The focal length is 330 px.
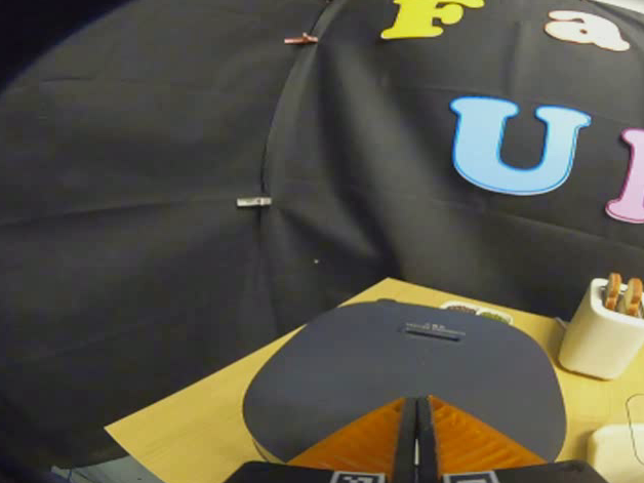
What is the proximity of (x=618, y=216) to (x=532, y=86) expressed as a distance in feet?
1.425

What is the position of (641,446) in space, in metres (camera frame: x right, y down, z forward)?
(0.426, 0.336, 0.200)

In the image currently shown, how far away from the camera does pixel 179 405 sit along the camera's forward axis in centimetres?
40.7

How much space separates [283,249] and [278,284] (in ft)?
0.528

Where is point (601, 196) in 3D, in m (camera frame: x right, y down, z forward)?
(0.657, -0.149, 0.573)

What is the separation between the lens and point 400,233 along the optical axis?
3.114 feet

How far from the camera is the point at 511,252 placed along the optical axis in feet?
2.521

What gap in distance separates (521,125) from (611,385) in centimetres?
70.7

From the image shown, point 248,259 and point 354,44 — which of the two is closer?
point 354,44

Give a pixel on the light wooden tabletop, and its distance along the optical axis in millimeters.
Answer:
[192, 432], 355 millimeters

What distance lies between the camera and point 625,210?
0.540 metres

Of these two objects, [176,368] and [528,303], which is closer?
[528,303]

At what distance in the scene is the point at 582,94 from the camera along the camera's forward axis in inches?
20.68

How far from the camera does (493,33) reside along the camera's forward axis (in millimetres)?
603

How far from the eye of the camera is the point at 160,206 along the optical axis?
846 mm

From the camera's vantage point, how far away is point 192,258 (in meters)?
0.969

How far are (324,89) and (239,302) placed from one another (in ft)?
2.781

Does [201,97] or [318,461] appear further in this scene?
[201,97]
